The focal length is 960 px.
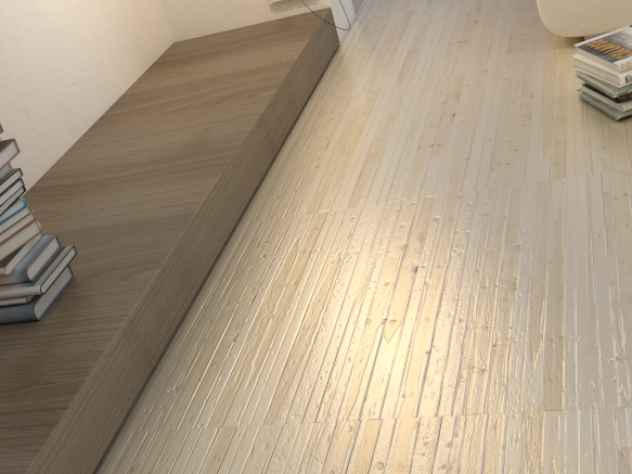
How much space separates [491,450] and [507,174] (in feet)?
3.49

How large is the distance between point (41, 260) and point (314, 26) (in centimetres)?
186

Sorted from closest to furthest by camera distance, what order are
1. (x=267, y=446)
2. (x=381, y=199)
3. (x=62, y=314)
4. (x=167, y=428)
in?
(x=267, y=446), (x=167, y=428), (x=62, y=314), (x=381, y=199)

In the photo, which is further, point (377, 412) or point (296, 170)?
point (296, 170)

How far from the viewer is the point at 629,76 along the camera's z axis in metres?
2.59

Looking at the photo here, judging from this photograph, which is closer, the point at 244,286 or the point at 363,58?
the point at 244,286

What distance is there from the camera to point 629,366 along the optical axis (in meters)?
1.76

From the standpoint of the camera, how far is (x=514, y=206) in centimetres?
239

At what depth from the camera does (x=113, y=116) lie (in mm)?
3415

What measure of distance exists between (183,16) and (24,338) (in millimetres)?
2286

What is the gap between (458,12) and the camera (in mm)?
3939

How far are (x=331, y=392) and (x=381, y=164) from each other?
1.07m

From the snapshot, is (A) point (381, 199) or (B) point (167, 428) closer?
(B) point (167, 428)

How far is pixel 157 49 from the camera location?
3.98 m

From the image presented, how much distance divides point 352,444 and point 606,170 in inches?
42.4

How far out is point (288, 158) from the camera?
120 inches

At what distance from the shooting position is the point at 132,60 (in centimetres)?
375

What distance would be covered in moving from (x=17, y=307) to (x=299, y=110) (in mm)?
1497

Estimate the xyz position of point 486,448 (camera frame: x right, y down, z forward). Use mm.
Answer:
(290, 362, 1663)

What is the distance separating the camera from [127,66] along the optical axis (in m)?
3.70

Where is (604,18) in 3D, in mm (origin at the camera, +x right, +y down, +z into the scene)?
(907, -688, 3162)

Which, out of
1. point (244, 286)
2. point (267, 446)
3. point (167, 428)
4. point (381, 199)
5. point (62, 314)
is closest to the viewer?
point (267, 446)

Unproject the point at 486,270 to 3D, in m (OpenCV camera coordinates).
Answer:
(0.37, 0.08, 2.17)
